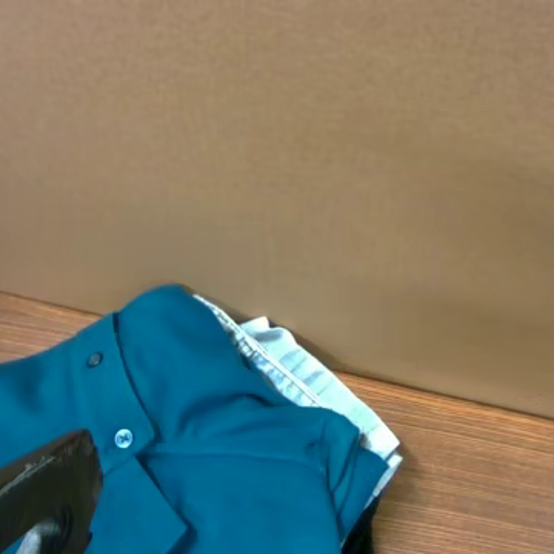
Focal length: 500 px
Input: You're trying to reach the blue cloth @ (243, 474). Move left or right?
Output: left
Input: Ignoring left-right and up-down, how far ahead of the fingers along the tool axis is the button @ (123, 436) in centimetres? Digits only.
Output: 16.8
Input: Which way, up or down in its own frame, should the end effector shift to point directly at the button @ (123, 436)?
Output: down
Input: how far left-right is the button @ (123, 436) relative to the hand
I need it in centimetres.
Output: 14.0 to the left
